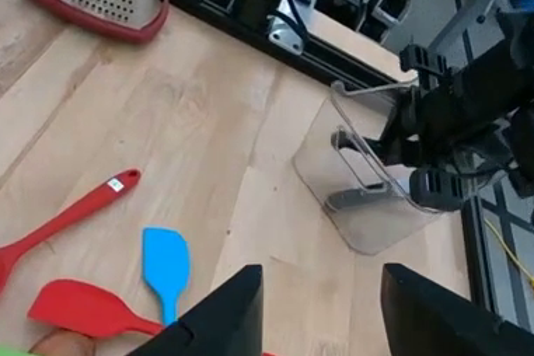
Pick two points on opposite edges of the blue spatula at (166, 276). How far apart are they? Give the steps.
Real size ≈ 3.9 cm
Edges: (142, 276), (189, 276)
Size in the image = 189 - 142 = 47 px
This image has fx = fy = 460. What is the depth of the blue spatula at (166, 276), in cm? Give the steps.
Depth = focal length × real size / size in the image = 460 × 3.9 / 47 = 38.2 cm
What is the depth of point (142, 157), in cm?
44.2
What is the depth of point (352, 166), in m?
0.460
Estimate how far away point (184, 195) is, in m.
0.437
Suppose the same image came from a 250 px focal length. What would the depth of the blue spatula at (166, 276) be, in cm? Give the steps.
Depth = focal length × real size / size in the image = 250 × 3.9 / 47 = 20.7 cm
